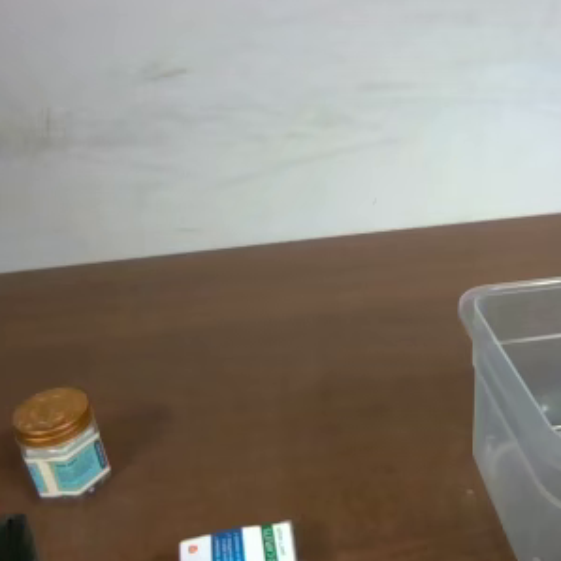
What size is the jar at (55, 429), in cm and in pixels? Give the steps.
True size ≈ 5.9 cm
Edges: (44, 392), (75, 495)
Size in the image = √((75 - 44)² + (495 - 392)²) = 108 px
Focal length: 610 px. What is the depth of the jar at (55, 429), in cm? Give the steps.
Depth = focal length × true size / size in the image = 610 × 5.9 / 108 = 33.3 cm
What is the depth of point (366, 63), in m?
0.566
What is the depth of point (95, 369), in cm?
44.6
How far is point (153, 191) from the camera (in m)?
0.593
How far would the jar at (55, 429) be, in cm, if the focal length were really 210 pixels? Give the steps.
Depth = focal length × true size / size in the image = 210 × 5.9 / 108 = 11.5 cm
